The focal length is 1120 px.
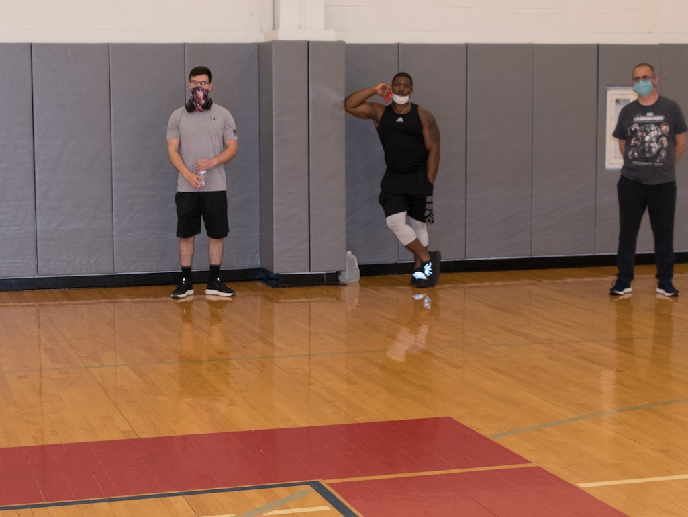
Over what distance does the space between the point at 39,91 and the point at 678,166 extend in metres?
6.62

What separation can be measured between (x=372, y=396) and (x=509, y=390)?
0.80 meters

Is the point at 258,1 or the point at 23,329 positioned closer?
the point at 23,329

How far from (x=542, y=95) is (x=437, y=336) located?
14.5ft

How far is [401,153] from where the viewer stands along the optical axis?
10228 millimetres

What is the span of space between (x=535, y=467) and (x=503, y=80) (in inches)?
278

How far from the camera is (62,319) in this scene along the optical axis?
8842mm

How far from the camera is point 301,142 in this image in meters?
10.5

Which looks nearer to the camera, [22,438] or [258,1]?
[22,438]

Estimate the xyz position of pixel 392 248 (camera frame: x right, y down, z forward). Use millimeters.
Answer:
(486, -100, 11319)

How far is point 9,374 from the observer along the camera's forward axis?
6853 mm

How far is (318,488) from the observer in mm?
4748

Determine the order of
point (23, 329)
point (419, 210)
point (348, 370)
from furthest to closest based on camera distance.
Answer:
point (419, 210), point (23, 329), point (348, 370)

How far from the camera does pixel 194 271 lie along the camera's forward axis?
10.9 metres

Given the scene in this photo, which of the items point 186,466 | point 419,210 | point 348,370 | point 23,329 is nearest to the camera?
point 186,466

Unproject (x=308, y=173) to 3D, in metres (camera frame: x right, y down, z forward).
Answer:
(-0.34, -0.79, 10.56)

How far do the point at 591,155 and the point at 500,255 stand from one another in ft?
4.74

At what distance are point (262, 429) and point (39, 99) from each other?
567 centimetres

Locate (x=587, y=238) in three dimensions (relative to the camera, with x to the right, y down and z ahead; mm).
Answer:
(2547, -210, 11964)

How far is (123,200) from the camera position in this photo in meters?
10.5

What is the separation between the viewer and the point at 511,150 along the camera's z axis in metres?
11.7

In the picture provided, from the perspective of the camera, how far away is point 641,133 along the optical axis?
9.68 m

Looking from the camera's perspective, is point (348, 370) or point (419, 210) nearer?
point (348, 370)
